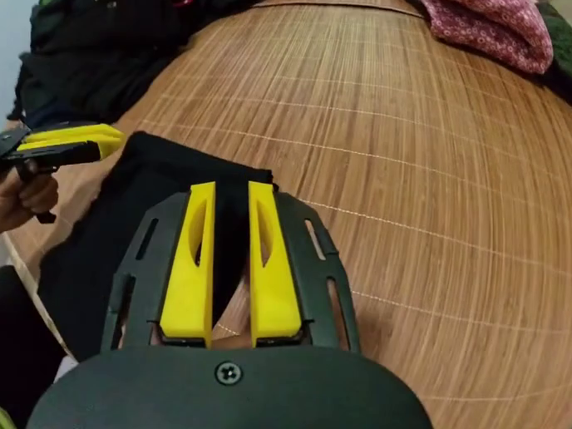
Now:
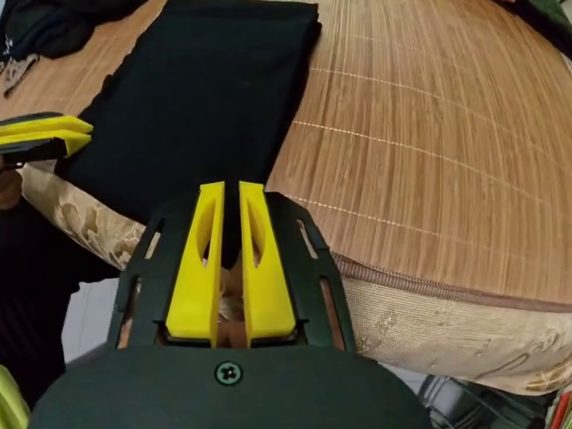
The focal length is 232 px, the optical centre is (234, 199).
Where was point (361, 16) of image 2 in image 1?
[336, 162]
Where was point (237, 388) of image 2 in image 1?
on the gripper
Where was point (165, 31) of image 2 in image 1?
[122, 184]
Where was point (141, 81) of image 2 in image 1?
[99, 243]
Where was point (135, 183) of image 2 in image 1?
[89, 344]
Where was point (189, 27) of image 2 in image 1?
[141, 187]
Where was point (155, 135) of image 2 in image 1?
[103, 310]
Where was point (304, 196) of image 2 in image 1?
hidden
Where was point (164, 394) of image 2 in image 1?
on the gripper
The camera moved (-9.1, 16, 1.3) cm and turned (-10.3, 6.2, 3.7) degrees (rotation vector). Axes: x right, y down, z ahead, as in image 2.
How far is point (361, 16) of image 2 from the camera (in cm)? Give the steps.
In image 1: (336, 162)
Lens distortion: too large to triangulate
Estimated depth ≈ 23.6 cm
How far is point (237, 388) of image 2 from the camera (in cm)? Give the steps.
In image 1: it moves with the camera, so can't triangulate
Estimated depth ≈ 4.2 cm
